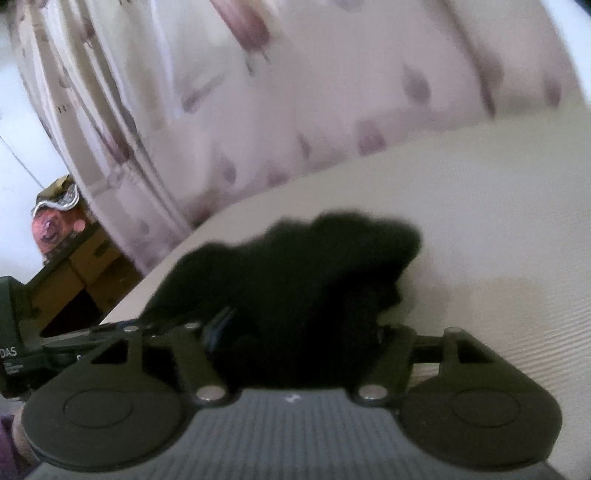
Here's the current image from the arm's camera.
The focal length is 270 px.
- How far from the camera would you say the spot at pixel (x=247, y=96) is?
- ~578 mm
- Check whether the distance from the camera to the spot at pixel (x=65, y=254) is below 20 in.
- no
